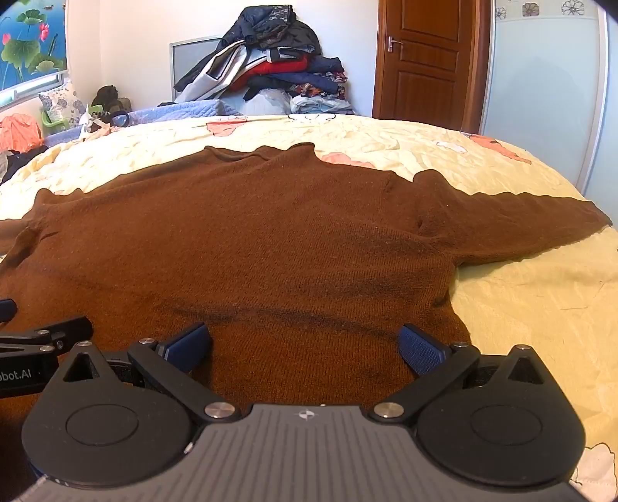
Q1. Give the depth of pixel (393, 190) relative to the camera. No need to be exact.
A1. around 27 cm

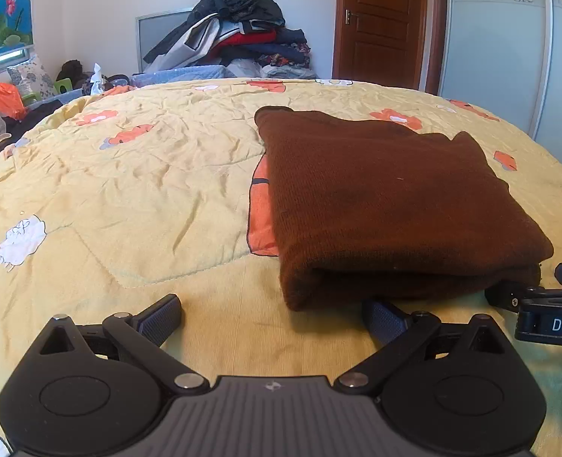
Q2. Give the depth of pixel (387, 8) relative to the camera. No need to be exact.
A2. around 187 cm

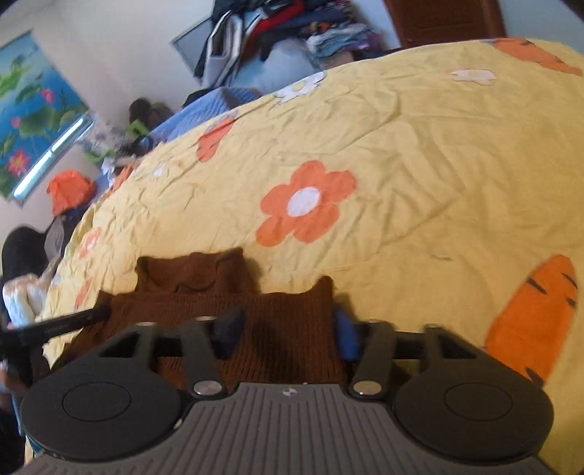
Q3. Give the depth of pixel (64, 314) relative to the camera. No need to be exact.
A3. around 40 cm

